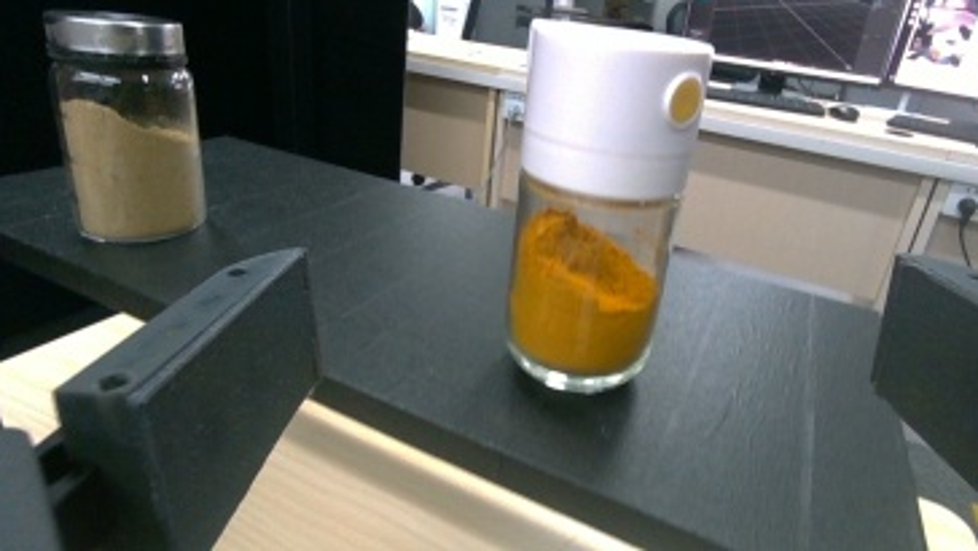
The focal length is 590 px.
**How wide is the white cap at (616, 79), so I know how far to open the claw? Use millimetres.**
60 millimetres

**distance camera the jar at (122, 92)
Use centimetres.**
28.1 centimetres

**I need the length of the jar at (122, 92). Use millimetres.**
109 millimetres

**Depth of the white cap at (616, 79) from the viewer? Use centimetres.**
19.5 centimetres

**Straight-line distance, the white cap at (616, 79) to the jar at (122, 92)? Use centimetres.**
24.4 centimetres

